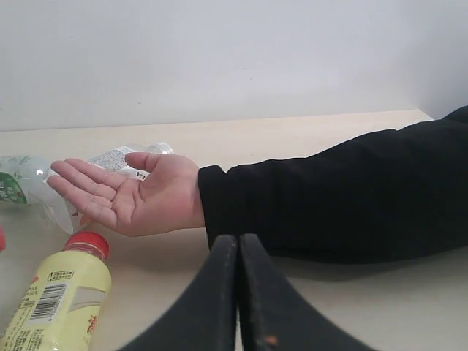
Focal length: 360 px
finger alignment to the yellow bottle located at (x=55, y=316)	13 centimeters left, 12 centimeters down
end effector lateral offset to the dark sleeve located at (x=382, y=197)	12 centimeters right
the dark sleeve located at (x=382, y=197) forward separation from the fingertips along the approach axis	16 centimeters
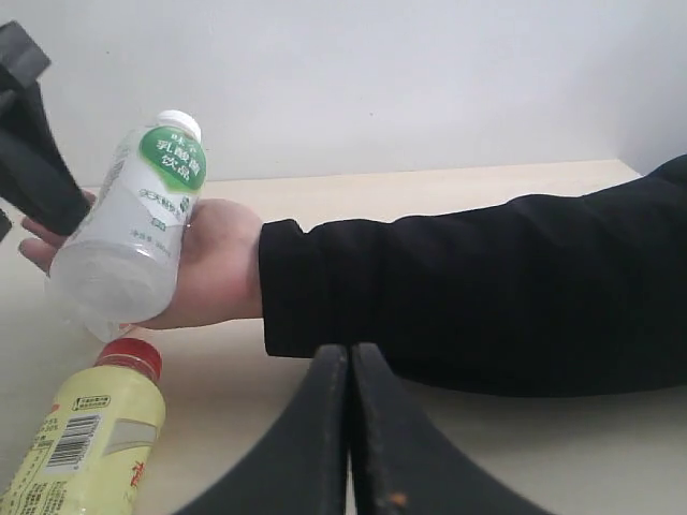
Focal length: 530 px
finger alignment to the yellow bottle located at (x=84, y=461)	12 centimeters left, 12 centimeters down
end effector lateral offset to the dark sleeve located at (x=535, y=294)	10 centimeters right
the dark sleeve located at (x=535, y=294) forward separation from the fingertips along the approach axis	15 centimeters
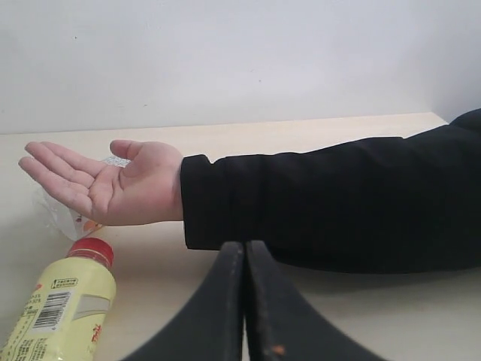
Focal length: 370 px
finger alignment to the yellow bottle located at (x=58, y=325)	12 centimeters left, 12 centimeters down
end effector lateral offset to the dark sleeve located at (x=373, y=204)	10 centimeters right
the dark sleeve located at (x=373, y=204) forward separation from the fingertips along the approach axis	16 centimeters
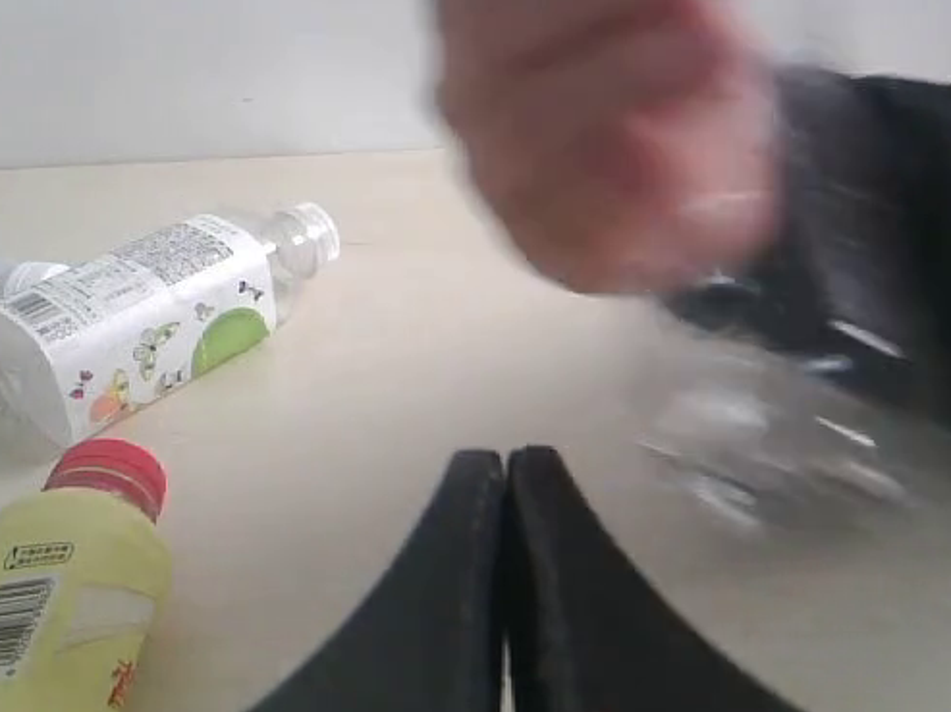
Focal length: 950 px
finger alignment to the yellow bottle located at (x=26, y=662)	13 centimeters left, 12 centimeters down
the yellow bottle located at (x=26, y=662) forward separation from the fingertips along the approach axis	10 centimeters
